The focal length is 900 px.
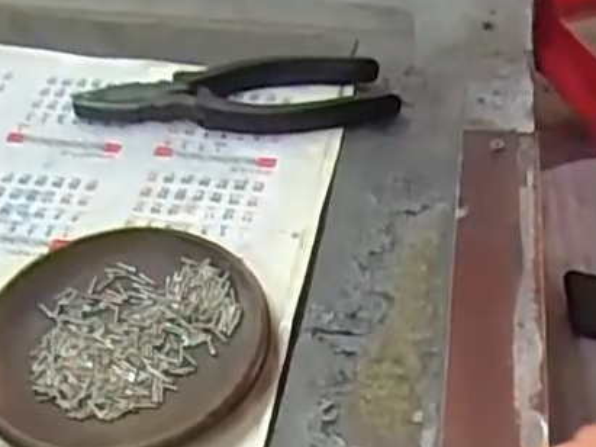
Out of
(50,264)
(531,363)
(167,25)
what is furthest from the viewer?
(167,25)

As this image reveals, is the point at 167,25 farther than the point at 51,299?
Yes

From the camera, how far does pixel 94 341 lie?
0.362m

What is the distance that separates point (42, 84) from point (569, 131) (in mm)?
1268

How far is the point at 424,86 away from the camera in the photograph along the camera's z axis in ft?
1.631

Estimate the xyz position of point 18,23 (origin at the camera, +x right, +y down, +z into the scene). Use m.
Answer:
(-0.179, -0.127, 0.573)

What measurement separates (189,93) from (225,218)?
88mm

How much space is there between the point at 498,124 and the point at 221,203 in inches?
5.82

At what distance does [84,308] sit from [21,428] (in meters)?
0.066

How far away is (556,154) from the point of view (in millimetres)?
1634

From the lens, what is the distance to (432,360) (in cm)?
35.8

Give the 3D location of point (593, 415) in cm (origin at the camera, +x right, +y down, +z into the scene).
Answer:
(32.2, 21.0, 99.3)

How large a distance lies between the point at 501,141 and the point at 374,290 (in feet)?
0.379

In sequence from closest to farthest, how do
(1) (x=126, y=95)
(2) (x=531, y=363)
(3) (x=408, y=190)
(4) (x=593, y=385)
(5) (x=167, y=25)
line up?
(2) (x=531, y=363), (3) (x=408, y=190), (1) (x=126, y=95), (5) (x=167, y=25), (4) (x=593, y=385)

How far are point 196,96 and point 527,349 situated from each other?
0.216 m

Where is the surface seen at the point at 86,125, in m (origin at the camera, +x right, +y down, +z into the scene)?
(-0.113, -0.052, 0.479)

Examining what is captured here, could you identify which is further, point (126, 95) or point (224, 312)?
point (126, 95)

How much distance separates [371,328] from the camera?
374 mm

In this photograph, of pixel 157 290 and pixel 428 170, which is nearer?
pixel 157 290

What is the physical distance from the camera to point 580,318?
3.382 ft

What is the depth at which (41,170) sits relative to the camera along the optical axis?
45.4cm

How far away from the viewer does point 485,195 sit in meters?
0.422

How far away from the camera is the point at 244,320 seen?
1.179 feet
